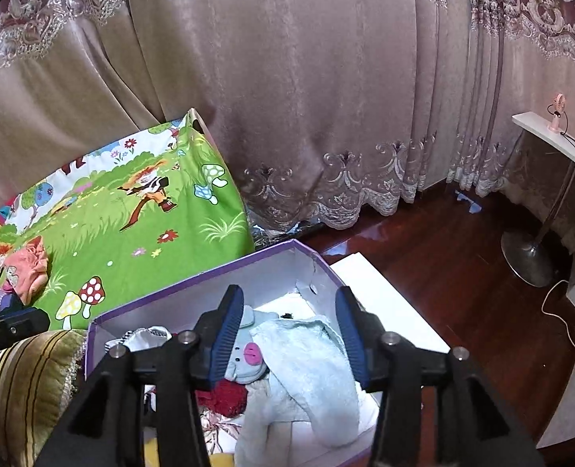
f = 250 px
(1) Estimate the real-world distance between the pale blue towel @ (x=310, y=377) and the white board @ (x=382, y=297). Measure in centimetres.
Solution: Best guess: 16.7 centimetres.
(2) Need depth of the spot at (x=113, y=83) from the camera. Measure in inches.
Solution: Maybe 18.5 inches.
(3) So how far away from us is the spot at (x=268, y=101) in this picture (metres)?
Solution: It's about 0.633 metres away.
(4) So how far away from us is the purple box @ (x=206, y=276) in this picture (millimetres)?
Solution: The depth is 277 millimetres.
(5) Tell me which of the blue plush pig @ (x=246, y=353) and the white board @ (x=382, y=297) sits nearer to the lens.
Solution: I'd say the blue plush pig.
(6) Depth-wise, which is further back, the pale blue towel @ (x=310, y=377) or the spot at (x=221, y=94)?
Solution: That would be the spot at (x=221, y=94).
